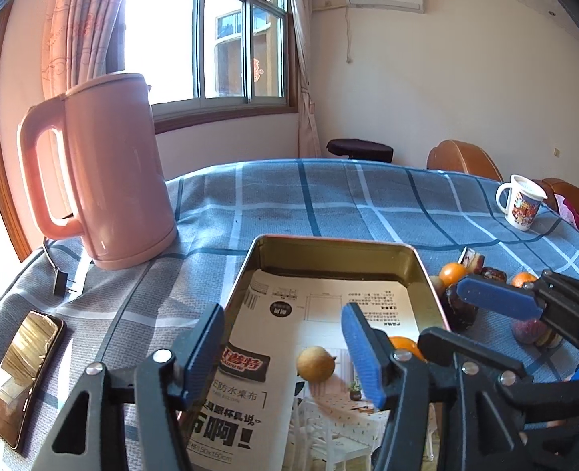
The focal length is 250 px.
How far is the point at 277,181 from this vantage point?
1.275 feet

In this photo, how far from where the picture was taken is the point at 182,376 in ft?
0.212

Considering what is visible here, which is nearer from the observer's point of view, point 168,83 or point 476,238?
point 476,238

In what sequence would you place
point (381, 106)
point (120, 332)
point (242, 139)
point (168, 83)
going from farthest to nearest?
point (381, 106)
point (242, 139)
point (168, 83)
point (120, 332)

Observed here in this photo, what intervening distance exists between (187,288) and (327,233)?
186mm

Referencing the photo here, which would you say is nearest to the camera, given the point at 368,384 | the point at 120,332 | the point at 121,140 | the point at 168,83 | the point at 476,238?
the point at 368,384

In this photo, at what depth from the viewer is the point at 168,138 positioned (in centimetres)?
103.0

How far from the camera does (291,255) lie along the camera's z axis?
0.236 meters

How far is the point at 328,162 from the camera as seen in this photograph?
0.421 m

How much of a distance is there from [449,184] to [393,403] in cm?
49.3

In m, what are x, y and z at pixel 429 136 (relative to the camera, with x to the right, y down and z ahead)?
(1.416, -1.004, 2.041)

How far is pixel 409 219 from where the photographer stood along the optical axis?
0.360m

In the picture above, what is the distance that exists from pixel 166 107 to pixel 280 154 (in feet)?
4.041

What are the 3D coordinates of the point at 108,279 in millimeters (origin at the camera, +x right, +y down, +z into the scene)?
(-209, 50, 224)

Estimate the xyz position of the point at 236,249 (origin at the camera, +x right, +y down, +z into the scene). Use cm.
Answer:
(-6.1, 1.6, 28.2)

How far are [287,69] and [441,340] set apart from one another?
8.018ft

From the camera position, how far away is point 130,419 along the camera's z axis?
101 millimetres

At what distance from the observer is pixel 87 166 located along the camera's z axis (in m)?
0.192

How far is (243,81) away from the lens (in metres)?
1.562

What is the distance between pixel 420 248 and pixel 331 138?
2.458 meters

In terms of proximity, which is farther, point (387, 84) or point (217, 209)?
point (387, 84)
